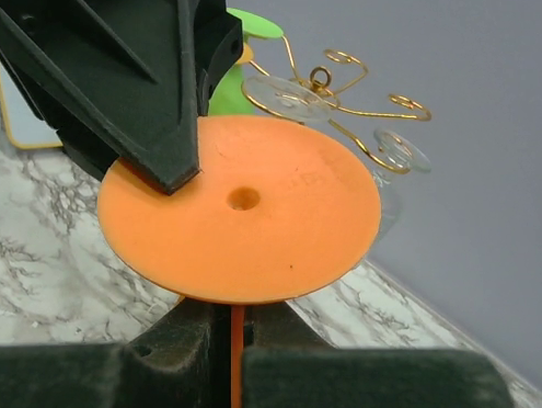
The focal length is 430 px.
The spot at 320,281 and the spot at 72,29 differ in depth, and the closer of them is the spot at 320,281.
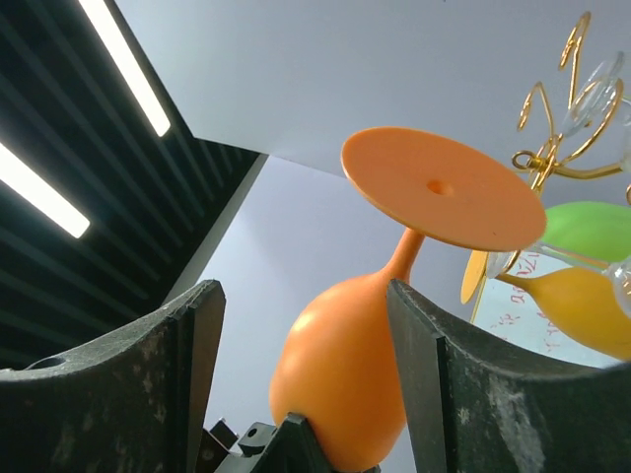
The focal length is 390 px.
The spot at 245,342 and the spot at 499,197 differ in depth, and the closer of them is the spot at 499,197.
